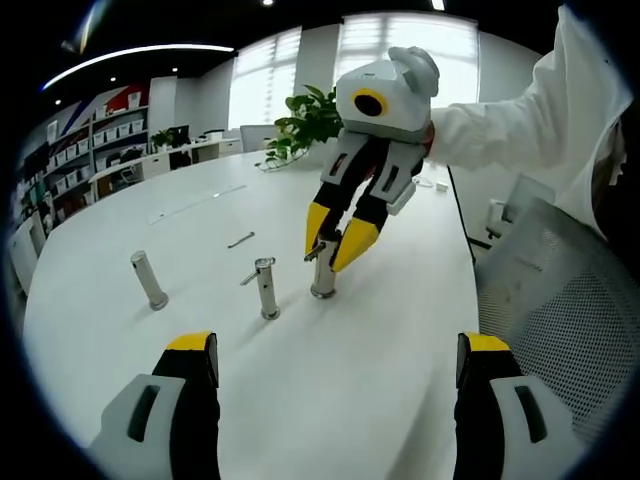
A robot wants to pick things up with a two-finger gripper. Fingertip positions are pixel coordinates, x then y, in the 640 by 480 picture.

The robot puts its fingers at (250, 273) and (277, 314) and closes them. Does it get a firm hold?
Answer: Yes

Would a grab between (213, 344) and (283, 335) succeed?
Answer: No

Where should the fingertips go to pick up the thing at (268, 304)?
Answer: [[234, 292], [292, 286]]

